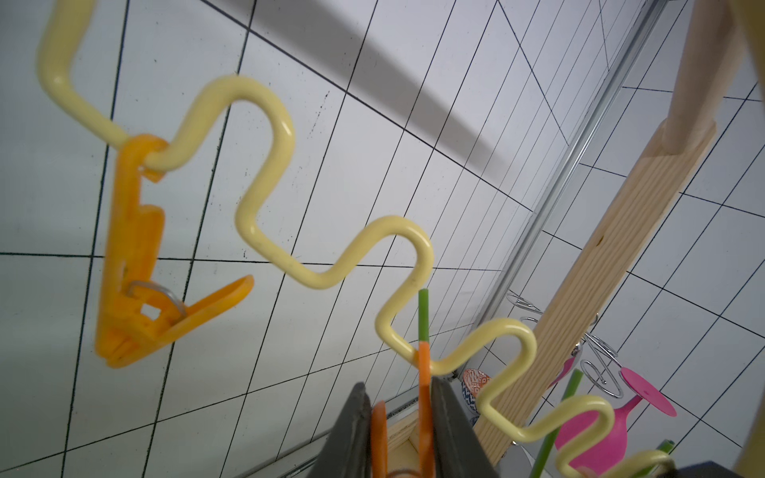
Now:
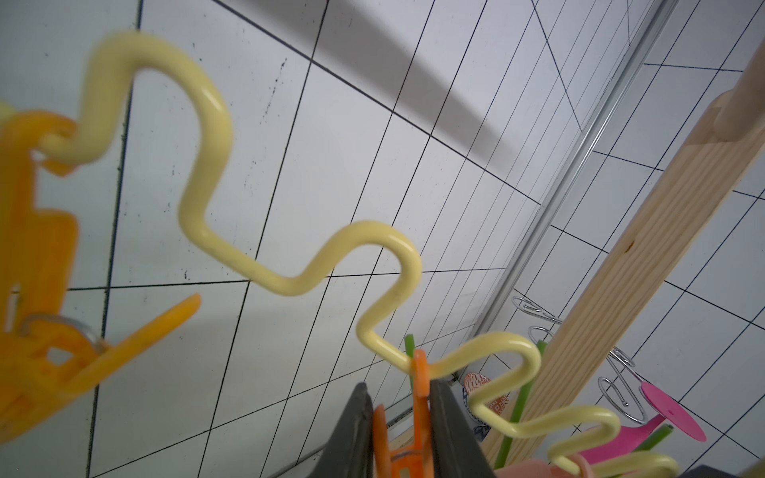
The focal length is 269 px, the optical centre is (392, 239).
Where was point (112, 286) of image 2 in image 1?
[195, 259]
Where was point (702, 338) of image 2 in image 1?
[678, 332]
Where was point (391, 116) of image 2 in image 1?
[403, 133]
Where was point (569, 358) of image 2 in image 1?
[552, 337]
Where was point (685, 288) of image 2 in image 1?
[662, 286]
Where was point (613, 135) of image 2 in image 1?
[597, 149]
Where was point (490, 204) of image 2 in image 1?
[486, 209]
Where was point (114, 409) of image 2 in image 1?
[182, 362]
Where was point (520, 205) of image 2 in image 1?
[513, 211]
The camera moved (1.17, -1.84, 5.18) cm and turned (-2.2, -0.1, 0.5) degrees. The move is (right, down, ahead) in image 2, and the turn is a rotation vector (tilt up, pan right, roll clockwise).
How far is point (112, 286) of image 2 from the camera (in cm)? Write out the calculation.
Match in image 1: (195, 259)
Lens distortion: small
Without the rotation = (195, 259) rotated by (2.2, 0.1, -0.5) degrees = (196, 250)
Shift in x = 196 − 112 = 84 px
Pixels from centre = 196 − 392 = -196 px
Depth = (focal length × move right − pixels from centre × move ahead) ÷ shift = (269 × 1.17 − (-196) × 5.18) ÷ 84 = (314.73 − (-1015.28)) ÷ 84 = 1330.01 ÷ 84 = 15.8 cm
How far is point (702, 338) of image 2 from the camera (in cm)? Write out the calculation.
Match in image 1: (678, 332)
Lens distortion: small
Without the rotation = (678, 332) rotated by (2.2, 0.1, -0.5) degrees = (676, 318)
Shift in x = 676 − 702 = -26 px
Pixels from centre = 676 − 392 = 284 px
Depth = (focal length × move right − pixels from centre × move ahead) ÷ shift = (269 × 1.17 − 284 × 5.18) ÷ (-26) = (314.73 − 1471.12) ÷ (-26) = -1156.39 ÷ (-26) = 44.5 cm
